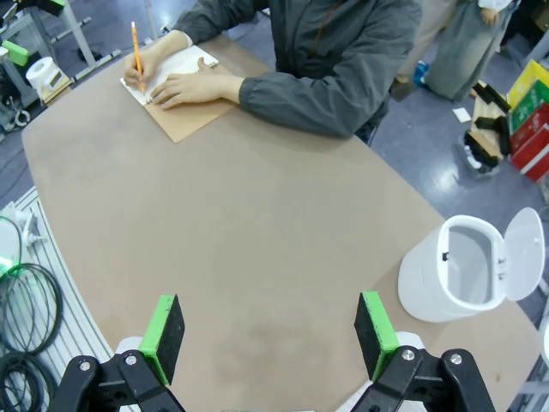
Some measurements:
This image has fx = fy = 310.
The distance between the lens and the surface at (373, 342) is 10.4 centimetres.
The surface at (214, 132) is at a depth of 59.7 centimetres.
Of the surface at (41, 75) and the surface at (263, 373), the lower depth value goes to the surface at (263, 373).
From the look of it, the surface at (528, 220) is 29.8 centimetres from the camera.
Looking at the surface at (500, 277) and the surface at (223, 201), the camera sits closer to the surface at (500, 277).
A string stretched from the surface at (373, 342) to the surface at (41, 75) would measure 196.9 centimetres.
Between the surface at (263, 373) and the surface at (214, 132), the distance is 44.6 centimetres.
